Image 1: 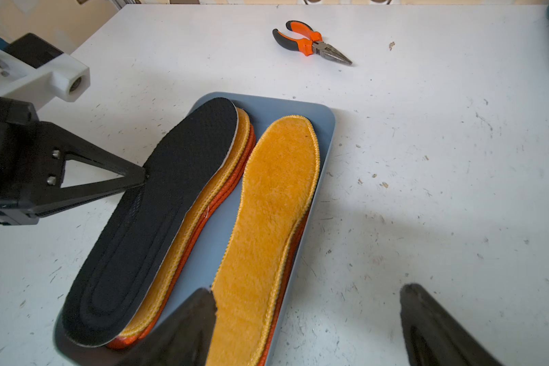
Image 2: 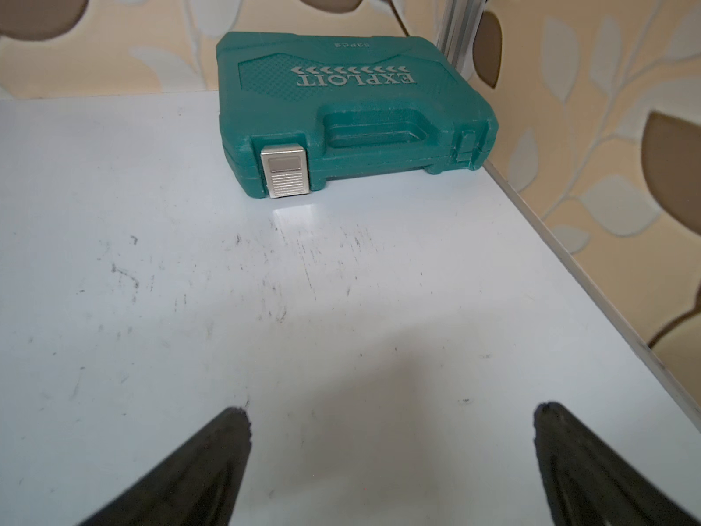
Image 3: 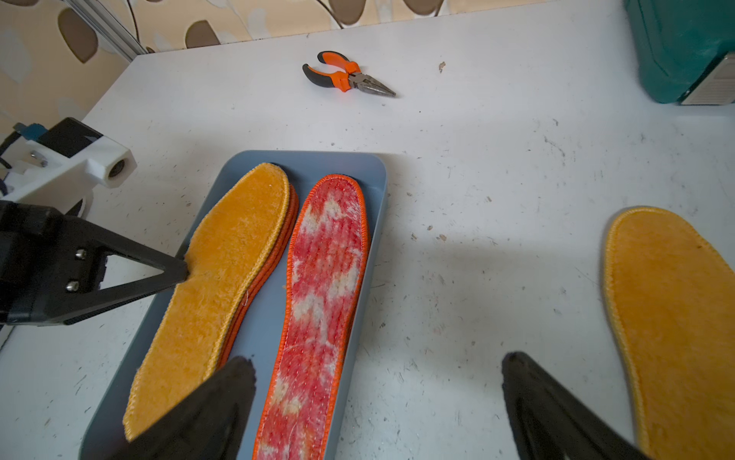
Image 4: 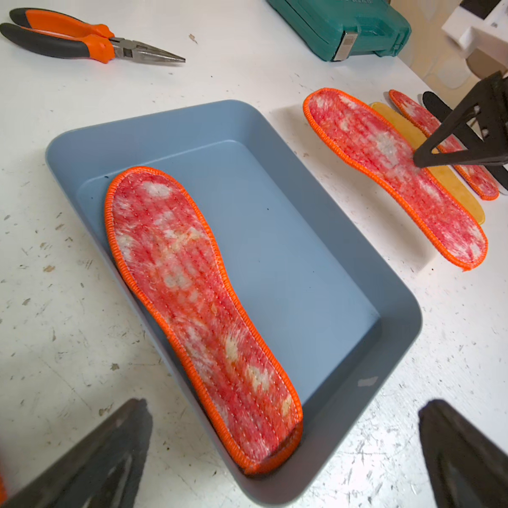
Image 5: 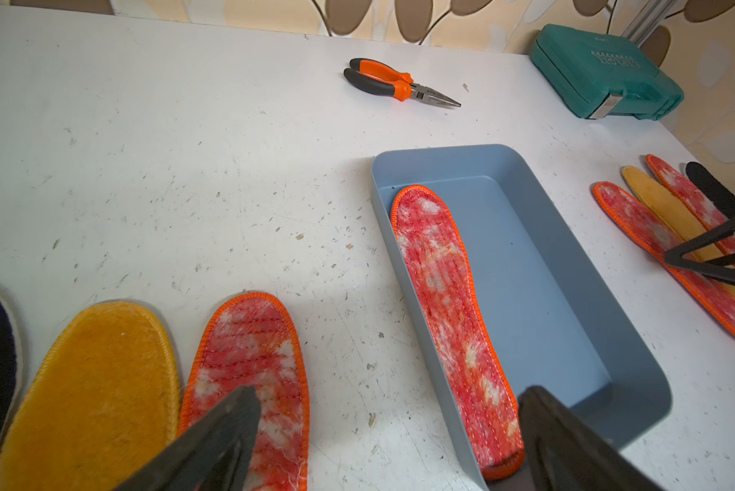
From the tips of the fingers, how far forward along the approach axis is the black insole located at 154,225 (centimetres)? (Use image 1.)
approximately 11.4 centimeters

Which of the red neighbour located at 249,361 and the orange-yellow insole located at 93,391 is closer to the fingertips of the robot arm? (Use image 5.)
the red neighbour

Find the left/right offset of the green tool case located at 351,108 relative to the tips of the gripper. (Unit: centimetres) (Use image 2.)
3.5 centimeters left

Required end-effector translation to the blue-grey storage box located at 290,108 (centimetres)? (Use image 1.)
1.8 centimeters left / 2.7 centimeters up / 21.7 centimeters forward

